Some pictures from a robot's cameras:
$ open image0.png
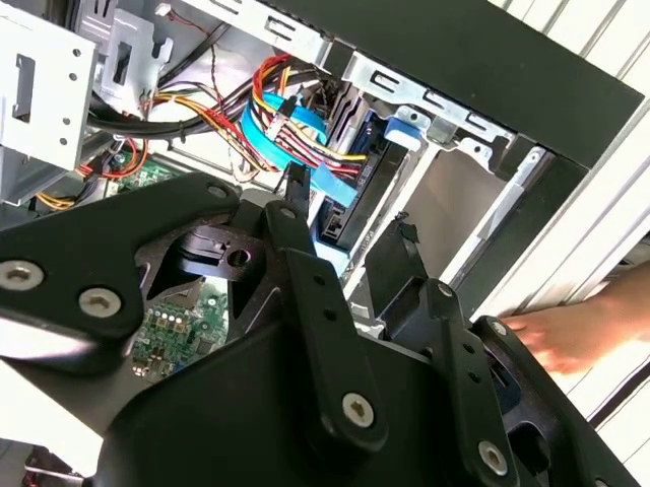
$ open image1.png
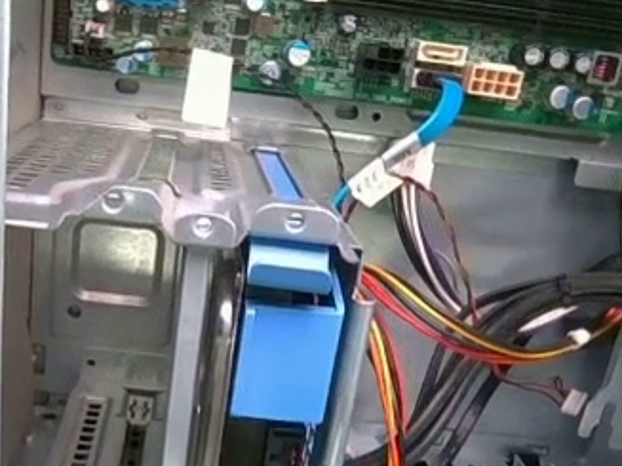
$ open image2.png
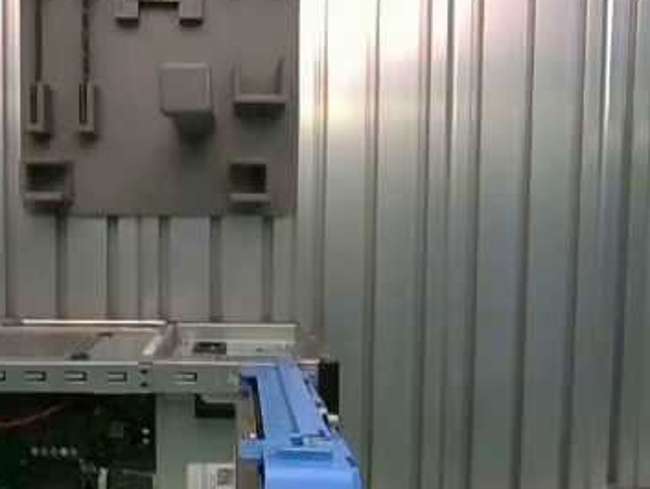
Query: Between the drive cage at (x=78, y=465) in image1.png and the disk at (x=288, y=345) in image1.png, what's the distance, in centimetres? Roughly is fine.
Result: 14 cm
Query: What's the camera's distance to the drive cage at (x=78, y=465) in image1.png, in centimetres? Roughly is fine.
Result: 26 cm
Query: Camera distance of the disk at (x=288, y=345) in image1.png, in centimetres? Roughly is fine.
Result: 16 cm
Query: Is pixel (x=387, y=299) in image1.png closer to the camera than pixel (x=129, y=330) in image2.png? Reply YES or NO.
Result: YES
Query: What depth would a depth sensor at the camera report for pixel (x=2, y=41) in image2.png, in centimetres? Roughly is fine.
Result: 53 cm
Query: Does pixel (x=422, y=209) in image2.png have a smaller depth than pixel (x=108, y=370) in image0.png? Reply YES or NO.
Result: NO
